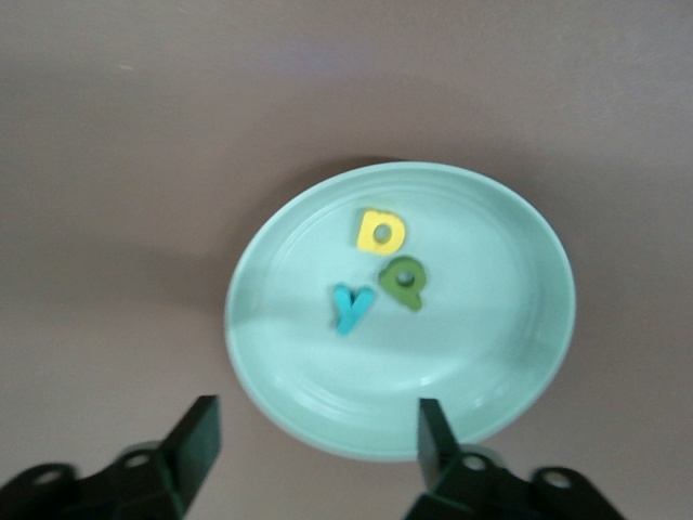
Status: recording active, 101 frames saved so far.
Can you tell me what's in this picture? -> A pale green plate holding three colourful letter shapes, in yellow, green and blue, sits on a plain surface with two black gripper fingers reaching in from the bottom.
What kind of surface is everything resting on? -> A plain greyish-beige surface
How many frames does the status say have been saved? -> The status says 101 frames have been saved.
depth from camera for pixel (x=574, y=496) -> Close to 9.5 cm.
